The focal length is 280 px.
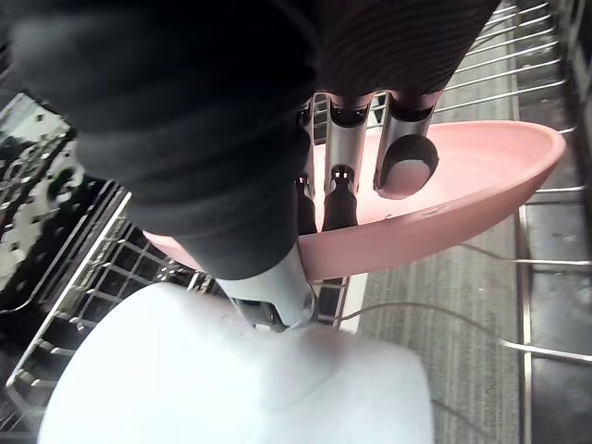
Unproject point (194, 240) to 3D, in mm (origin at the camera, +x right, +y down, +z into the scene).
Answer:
(-21, 2, 61)

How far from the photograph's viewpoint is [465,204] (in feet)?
0.257

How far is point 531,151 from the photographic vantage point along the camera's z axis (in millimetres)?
130

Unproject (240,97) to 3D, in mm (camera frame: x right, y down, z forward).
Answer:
(-7, -21, 43)

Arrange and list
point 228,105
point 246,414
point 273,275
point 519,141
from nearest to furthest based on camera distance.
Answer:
point 228,105
point 273,275
point 246,414
point 519,141

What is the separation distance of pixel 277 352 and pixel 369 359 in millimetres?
39

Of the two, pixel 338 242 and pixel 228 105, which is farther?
pixel 338 242

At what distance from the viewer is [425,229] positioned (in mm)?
81

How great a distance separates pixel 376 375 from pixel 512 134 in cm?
14.7

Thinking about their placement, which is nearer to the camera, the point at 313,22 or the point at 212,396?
the point at 313,22

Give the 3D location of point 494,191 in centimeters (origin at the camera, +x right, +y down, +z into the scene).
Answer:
(5.7, -1.2, 7.8)

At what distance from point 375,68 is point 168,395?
0.443ft

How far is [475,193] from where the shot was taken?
0.079 m

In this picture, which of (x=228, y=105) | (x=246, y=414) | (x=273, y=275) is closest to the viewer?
(x=228, y=105)

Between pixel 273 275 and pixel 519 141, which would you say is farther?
pixel 519 141

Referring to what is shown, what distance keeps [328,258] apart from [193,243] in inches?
1.59

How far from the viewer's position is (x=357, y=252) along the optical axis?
0.083 metres

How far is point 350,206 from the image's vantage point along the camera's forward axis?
0.391ft

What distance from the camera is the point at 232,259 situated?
0.215ft

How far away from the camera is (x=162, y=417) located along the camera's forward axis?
0.107m

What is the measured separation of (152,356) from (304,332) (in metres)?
0.073

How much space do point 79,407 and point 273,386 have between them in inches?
3.30

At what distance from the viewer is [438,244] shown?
8.5cm
